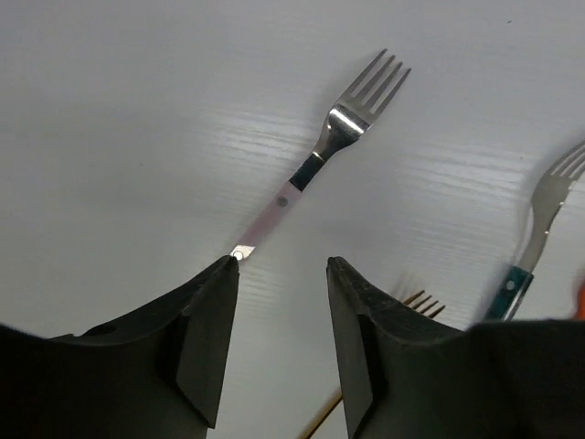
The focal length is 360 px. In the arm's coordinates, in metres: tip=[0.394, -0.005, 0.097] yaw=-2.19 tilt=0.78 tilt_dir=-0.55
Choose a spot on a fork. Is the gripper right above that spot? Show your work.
Fork: at (360, 104)
Where the gripper would land: (295, 235)
Gap right in the picture: about 0.041 m
Gap up in the picture: about 0.079 m
Picture right, in the arm's axes = (cos(yaw), sin(yaw)) = (cos(-2.19), sin(-2.19)) = (-0.580, -0.814)
Picture up, in the arm's axes = (-sin(yaw), cos(yaw)) = (0.814, -0.580)
Move = gap right * picture right + gap up * picture up = 0.041 * (-0.580, -0.814) + 0.079 * (0.814, -0.580) = (0.041, -0.079) m
Goal = tip + move = (0.394, -0.005) + (0.041, -0.079) = (0.435, -0.084) m
Distance to move = sqrt(0.041^2 + (-0.079)^2) = 0.089 m
Lined up (within 0.02 m)? 0.089 >= 0.02, so no
